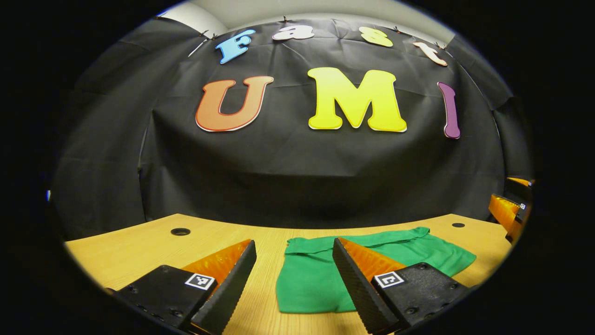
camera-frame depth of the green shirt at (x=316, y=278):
7 in
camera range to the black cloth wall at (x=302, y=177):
16 in
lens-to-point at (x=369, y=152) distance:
16 in
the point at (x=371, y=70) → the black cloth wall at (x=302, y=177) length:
21 in
